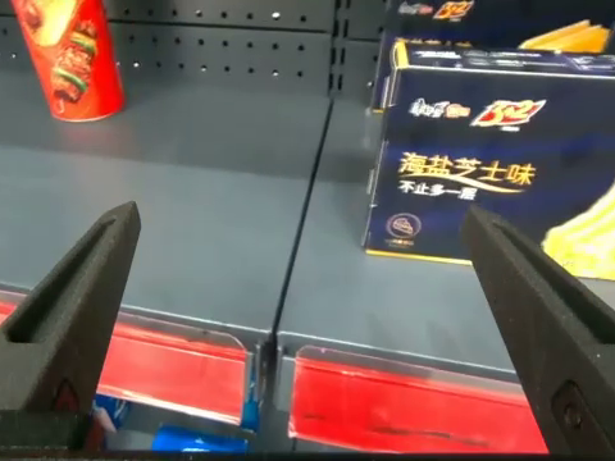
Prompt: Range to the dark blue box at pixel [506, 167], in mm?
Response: 194 millimeters

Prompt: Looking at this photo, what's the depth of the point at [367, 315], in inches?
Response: 8.0 inches

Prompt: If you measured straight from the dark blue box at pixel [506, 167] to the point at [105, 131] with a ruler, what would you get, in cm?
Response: 29.5 centimeters

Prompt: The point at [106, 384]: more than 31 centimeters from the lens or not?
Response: no

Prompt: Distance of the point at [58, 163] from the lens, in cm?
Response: 29.5 centimeters

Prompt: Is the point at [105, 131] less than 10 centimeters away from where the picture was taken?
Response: no

